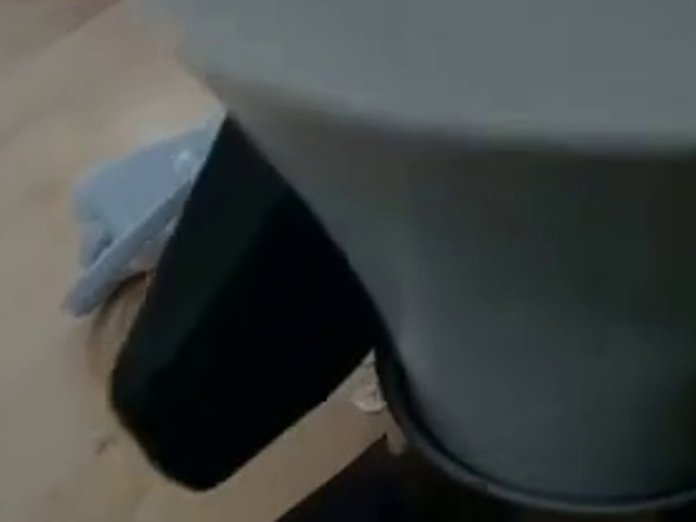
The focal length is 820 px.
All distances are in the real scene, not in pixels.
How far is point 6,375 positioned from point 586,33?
172 millimetres

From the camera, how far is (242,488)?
15.0cm

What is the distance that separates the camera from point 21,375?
0.187 meters

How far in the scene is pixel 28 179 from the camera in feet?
0.863

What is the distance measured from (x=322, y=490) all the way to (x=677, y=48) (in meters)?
0.062

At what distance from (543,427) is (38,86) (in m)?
0.297

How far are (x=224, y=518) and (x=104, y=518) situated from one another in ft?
0.071

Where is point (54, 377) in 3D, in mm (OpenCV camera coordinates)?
(-61, 25, 185)

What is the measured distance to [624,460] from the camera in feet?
0.212

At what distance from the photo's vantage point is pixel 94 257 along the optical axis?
208 millimetres

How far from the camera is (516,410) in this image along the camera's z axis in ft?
0.208

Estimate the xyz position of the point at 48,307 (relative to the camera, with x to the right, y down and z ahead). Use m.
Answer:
(-0.069, 0.012, 0.207)

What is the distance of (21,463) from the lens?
16.5cm

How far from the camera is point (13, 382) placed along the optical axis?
0.609 ft

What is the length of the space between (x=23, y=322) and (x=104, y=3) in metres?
0.234

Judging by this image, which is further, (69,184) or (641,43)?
(69,184)

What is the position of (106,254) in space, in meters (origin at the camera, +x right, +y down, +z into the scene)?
(-0.055, -0.001, 0.205)

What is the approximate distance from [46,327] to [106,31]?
0.198 metres

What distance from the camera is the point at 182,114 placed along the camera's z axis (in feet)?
0.951
